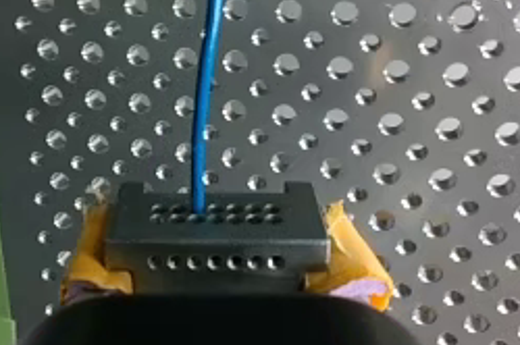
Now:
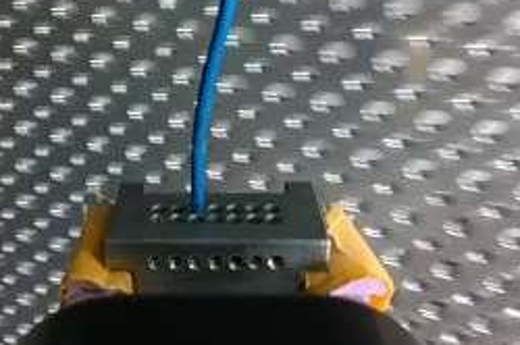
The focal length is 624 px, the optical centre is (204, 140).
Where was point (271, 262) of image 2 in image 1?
moved
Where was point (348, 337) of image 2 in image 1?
on the gripper
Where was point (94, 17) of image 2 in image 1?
[331, 70]
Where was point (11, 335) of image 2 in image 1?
out of view
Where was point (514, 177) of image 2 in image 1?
out of view
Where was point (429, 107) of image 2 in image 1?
out of view
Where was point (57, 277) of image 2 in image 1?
out of view
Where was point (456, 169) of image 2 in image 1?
out of view
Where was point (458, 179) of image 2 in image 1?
out of view
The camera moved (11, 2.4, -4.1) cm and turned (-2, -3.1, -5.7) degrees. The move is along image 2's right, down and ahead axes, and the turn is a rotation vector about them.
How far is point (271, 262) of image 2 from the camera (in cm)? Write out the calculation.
In image 1: it moved, so can't triangulate
Depth ≈ 11.5 cm
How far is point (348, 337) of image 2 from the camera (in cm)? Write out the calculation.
In image 1: it moves with the camera, so can't triangulate
Depth ≈ 7.7 cm
